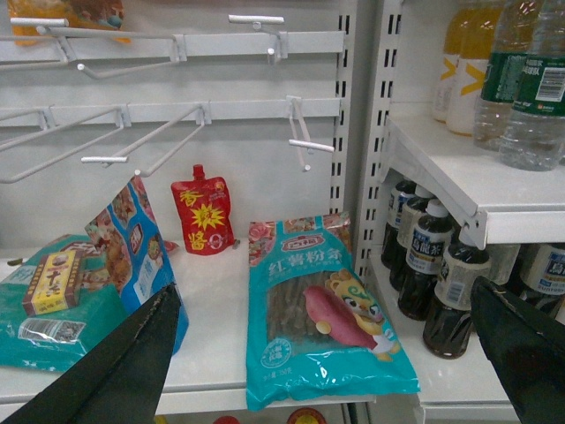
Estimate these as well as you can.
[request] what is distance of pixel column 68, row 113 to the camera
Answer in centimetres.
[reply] About 57.0 cm from the camera.
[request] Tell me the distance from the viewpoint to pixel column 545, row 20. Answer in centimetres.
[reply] Somewhere near 34.7 cm.
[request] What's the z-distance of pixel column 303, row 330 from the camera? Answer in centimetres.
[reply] About 45.8 cm from the camera.
